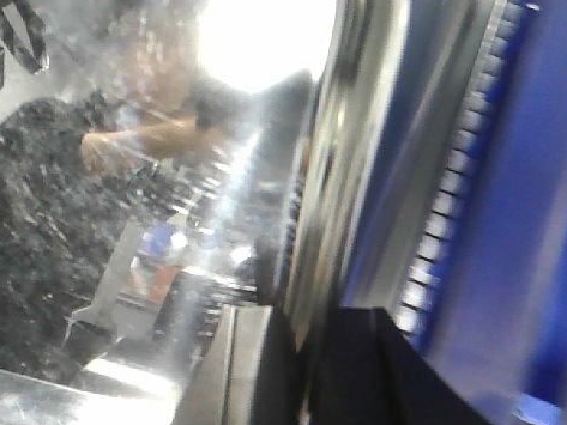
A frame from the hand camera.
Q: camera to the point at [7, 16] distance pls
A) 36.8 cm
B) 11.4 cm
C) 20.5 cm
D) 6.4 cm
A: C)
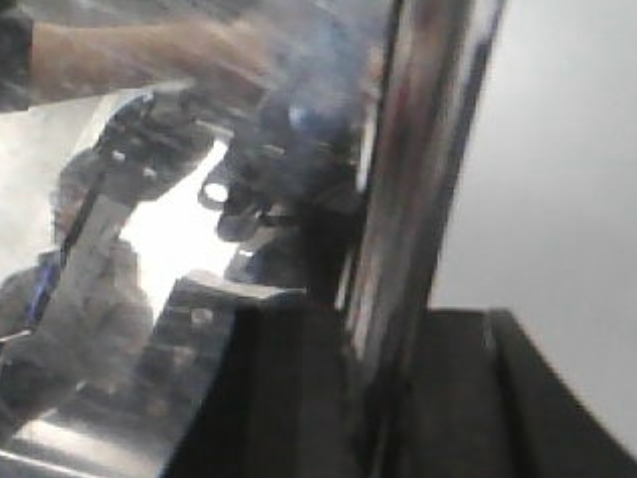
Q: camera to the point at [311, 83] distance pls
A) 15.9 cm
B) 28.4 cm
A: A)
